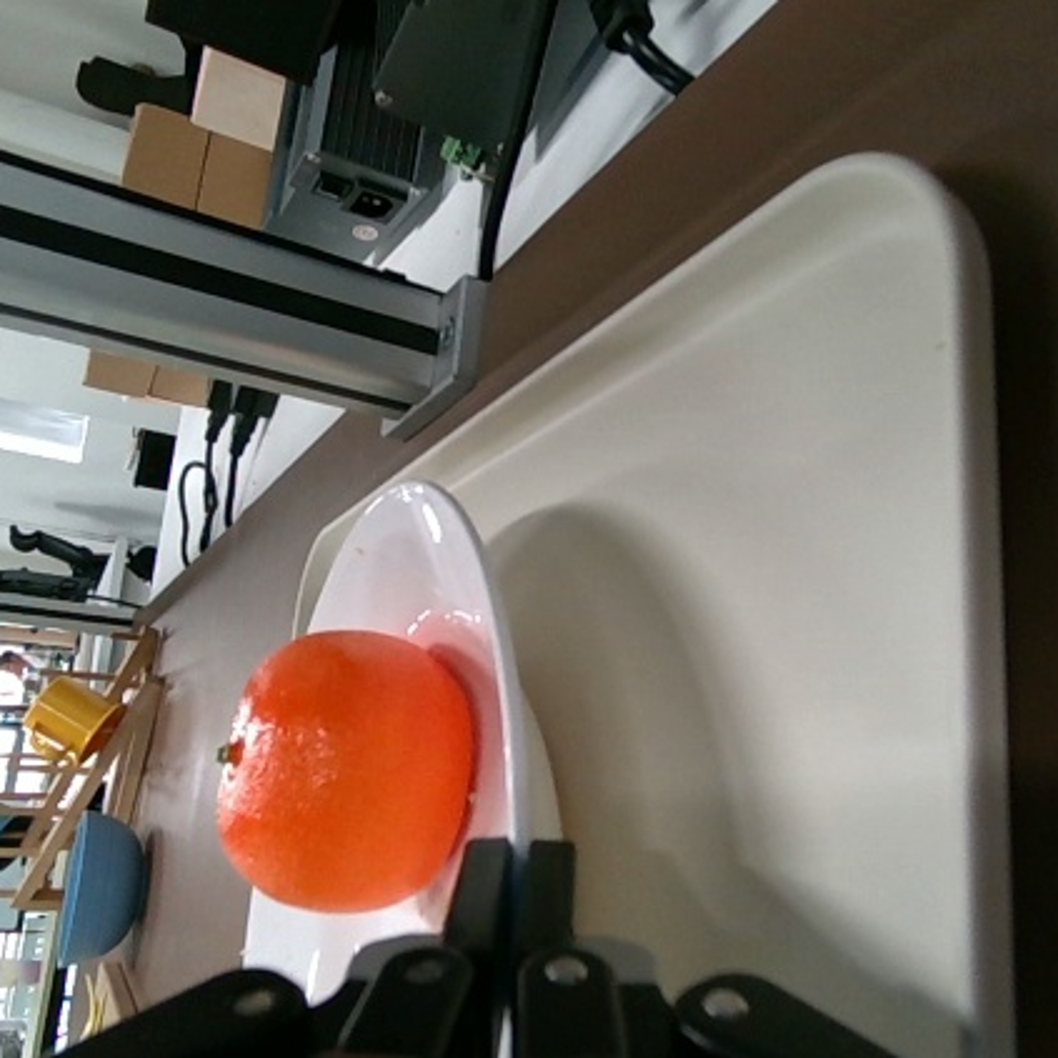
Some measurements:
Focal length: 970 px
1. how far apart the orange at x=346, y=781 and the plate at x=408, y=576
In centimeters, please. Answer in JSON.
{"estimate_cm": 6.6}
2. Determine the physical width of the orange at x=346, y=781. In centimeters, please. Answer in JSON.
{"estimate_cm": 6.1}
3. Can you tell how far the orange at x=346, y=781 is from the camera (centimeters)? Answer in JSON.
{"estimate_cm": 22.3}
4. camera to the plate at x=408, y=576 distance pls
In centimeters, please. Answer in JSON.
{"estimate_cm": 27.1}
